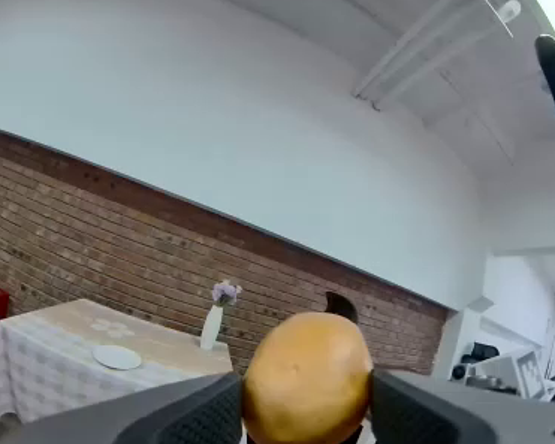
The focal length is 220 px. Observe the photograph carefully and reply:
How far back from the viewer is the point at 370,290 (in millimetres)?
1603

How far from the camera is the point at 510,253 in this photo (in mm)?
1611

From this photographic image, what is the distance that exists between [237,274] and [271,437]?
1.33 m

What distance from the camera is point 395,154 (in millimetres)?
1760

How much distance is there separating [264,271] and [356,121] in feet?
4.43

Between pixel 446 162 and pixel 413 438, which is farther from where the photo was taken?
pixel 446 162

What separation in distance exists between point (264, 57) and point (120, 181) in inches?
50.69

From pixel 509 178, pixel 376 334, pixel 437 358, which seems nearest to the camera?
pixel 376 334

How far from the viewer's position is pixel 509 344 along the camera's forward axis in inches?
73.90

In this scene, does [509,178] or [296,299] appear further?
[509,178]

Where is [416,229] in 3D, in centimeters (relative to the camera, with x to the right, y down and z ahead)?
(116.5, 3.2, 169.4)

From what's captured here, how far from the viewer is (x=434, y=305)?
1.80 m

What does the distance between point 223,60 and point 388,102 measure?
1.32 m

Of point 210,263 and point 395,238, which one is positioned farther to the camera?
point 395,238

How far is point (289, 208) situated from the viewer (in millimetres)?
1394

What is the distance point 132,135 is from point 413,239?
210.2 centimetres

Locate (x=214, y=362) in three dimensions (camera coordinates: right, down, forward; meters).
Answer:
(-0.278, 0.571, 0.819)

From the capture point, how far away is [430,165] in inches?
74.45

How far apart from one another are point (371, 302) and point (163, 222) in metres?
1.57

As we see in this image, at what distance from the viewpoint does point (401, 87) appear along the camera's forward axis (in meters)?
1.55

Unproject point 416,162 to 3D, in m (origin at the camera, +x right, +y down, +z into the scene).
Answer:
(1.240, -0.589, 1.834)

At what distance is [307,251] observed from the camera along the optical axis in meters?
1.51

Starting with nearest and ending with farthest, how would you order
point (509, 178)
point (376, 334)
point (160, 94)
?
point (160, 94)
point (376, 334)
point (509, 178)
